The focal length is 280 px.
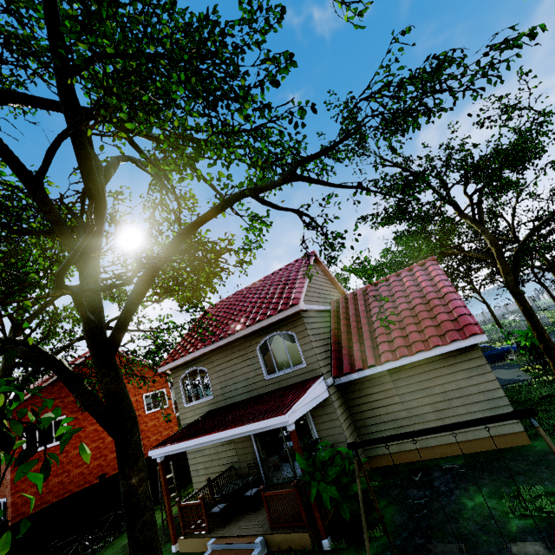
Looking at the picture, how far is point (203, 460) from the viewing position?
12.6 m

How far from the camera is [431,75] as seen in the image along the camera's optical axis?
14.6ft

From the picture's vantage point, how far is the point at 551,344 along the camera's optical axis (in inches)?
460

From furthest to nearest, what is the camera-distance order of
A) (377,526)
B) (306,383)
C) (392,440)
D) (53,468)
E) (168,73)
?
(53,468) > (306,383) > (377,526) > (392,440) > (168,73)

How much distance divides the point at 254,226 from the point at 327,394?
7.80 m

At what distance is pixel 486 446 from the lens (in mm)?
8594

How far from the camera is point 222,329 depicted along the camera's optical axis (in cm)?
1307

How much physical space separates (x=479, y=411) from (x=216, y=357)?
10.1 meters

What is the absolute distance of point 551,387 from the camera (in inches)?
456

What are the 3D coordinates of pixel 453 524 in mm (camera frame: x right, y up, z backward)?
(3878, -5421, -6098)

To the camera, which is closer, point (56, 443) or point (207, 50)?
point (207, 50)

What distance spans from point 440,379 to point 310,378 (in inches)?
174

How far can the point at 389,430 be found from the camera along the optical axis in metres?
9.96

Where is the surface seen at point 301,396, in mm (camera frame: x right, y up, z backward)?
(727, -3636, -8461)

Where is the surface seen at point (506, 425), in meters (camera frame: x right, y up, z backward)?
(6.92, -4.48, -8.41)

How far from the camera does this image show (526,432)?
8570mm

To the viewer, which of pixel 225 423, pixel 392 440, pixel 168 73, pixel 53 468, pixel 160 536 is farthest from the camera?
pixel 53 468

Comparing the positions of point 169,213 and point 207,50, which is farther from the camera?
point 169,213

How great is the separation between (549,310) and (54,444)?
54.3m

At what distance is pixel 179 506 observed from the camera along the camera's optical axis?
30.7ft

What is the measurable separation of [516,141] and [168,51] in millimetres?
13198

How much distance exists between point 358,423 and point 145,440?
16.5 m
